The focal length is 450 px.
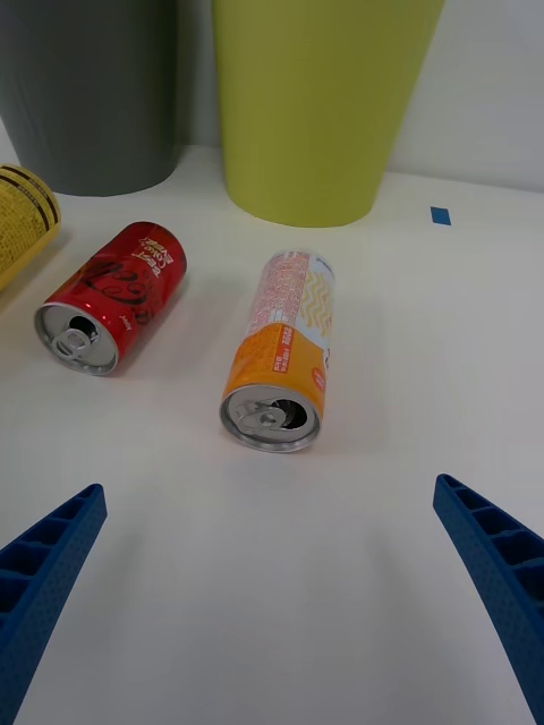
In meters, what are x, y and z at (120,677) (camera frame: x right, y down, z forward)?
(-0.057, 0.120, 0.167)

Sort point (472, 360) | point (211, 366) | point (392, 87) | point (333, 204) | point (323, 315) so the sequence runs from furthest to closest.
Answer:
point (333, 204), point (392, 87), point (472, 360), point (211, 366), point (323, 315)

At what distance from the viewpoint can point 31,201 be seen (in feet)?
1.042

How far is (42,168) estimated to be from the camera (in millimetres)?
412

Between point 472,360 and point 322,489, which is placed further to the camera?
point 472,360

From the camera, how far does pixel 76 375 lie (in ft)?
0.887

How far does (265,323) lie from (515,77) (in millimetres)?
427

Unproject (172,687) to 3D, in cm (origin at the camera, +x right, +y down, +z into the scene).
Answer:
(-3.7, 12.3, 16.7)

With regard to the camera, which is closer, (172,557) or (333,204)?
(172,557)

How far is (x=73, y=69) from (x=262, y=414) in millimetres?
318

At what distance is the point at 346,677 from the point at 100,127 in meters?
0.429

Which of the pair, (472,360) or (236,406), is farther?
(472,360)

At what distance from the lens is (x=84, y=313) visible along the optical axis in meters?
0.239

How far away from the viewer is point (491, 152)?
1.674 feet

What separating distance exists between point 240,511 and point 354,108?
31.1cm

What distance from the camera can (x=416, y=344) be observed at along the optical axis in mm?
317

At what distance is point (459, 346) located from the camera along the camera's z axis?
12.60 inches

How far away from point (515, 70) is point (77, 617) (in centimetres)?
58.6

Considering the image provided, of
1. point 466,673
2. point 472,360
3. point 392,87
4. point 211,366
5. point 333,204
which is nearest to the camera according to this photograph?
point 466,673

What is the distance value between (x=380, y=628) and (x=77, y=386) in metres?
0.205

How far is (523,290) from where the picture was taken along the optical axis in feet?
1.243

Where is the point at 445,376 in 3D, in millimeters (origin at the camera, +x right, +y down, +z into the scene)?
(117, 9, 296)

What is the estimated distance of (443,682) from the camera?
0.175m
